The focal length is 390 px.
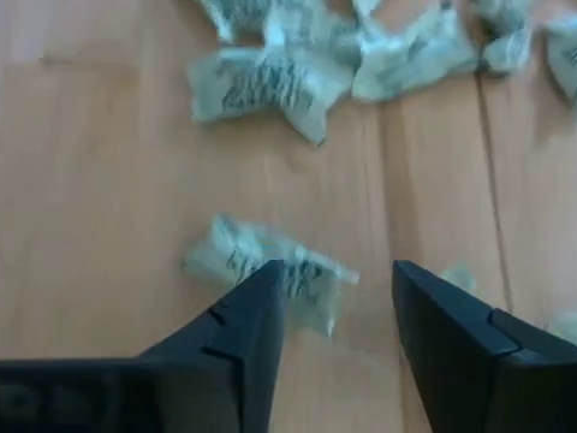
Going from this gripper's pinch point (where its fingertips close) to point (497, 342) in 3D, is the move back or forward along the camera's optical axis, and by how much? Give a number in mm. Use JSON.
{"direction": "back", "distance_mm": 47}

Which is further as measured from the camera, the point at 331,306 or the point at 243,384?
the point at 331,306

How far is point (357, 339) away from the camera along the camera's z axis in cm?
13.1

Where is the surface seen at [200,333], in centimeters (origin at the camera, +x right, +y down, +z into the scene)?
(-1.5, 2.0, 6.7)

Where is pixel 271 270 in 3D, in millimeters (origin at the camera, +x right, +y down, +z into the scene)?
(-4, 13, 99)

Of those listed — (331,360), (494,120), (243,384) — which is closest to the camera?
(243,384)

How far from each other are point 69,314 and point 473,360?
0.383 ft

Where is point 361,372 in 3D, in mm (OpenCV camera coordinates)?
(24, 52, 129)

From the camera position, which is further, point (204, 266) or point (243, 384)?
point (204, 266)

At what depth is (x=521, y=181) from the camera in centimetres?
14.9

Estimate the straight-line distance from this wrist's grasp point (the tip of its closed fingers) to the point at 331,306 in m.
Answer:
0.026

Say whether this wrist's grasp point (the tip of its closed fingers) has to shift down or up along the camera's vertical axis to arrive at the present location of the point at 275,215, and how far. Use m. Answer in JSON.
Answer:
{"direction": "up", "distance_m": 0.019}

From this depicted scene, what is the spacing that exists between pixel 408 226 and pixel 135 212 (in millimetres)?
95

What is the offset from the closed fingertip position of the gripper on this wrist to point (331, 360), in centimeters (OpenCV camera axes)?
(-0.2, 2.9, 2.1)

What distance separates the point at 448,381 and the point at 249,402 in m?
0.038

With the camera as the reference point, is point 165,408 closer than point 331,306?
Yes

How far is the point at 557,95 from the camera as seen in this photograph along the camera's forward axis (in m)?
0.159

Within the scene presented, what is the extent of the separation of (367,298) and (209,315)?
0.074 metres

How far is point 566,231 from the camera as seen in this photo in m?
0.146

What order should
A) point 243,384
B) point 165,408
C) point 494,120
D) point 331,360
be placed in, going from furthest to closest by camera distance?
point 494,120 > point 331,360 > point 243,384 > point 165,408

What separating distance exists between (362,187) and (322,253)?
2.9 centimetres

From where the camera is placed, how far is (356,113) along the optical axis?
0.148m

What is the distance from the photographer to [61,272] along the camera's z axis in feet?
0.418

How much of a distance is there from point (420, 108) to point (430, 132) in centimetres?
1.1

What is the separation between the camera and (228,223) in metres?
0.135

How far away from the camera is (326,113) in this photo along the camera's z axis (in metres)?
0.147

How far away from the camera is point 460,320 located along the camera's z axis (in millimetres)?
69
